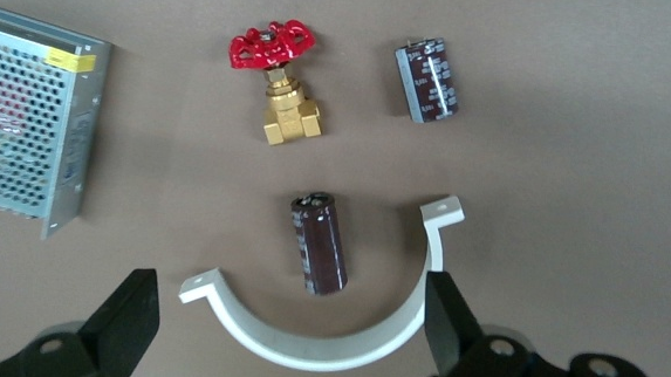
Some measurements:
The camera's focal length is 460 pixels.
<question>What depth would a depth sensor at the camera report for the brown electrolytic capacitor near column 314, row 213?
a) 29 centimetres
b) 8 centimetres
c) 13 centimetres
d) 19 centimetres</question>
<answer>a</answer>
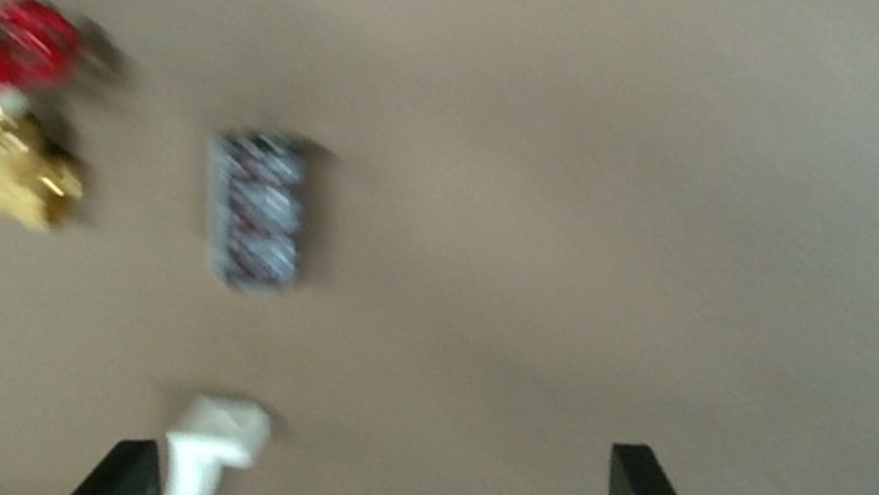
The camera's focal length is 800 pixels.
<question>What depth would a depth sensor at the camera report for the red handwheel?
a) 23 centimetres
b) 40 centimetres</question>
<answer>a</answer>
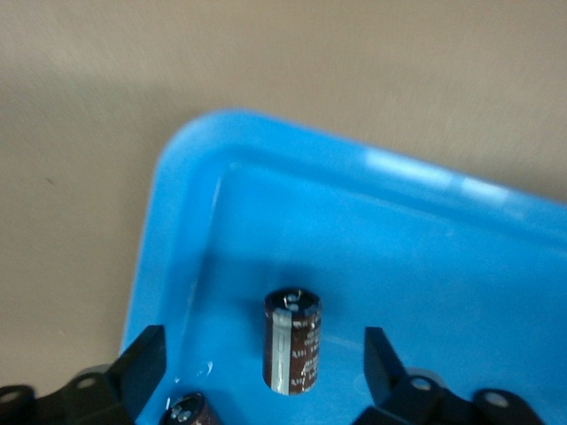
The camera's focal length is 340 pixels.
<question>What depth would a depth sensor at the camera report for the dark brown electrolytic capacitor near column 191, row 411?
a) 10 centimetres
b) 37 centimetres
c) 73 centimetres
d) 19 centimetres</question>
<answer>d</answer>
